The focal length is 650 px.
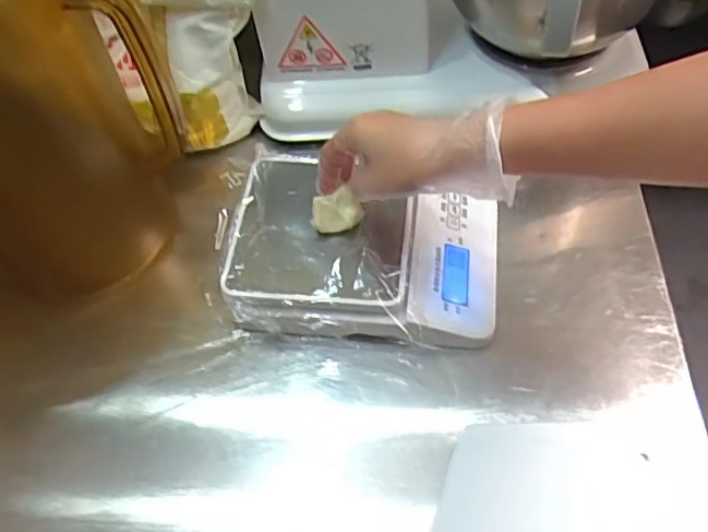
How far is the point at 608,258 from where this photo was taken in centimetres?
58.0

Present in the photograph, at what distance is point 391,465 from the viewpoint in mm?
479

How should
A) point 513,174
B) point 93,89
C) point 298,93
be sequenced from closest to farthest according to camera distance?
point 513,174 < point 93,89 < point 298,93

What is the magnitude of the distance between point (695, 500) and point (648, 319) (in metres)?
0.147

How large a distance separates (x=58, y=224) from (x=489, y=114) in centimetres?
38.2

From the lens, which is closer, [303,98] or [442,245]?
[442,245]

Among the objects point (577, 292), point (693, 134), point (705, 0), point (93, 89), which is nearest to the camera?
point (693, 134)

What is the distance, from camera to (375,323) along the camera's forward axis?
0.520 m

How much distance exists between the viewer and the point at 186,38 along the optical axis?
1.977 ft

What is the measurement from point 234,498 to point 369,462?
10.1 cm

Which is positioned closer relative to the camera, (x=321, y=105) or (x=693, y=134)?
(x=693, y=134)

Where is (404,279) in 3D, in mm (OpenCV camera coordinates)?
(39, 10, 506)

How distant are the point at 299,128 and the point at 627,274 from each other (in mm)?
347

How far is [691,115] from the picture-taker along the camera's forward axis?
1.188ft

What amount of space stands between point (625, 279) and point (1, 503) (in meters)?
0.541

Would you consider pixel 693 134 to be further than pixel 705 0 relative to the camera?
No

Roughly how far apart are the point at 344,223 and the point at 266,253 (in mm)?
69

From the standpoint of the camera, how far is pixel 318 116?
671 millimetres

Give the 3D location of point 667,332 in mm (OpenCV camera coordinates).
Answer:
(256, 55, 525)

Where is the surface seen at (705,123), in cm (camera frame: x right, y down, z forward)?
(19.6, -7.9, 36.0)

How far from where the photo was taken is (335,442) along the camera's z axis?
48.5cm

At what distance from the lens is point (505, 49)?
64.2cm

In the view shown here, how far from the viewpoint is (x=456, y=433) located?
48.9cm
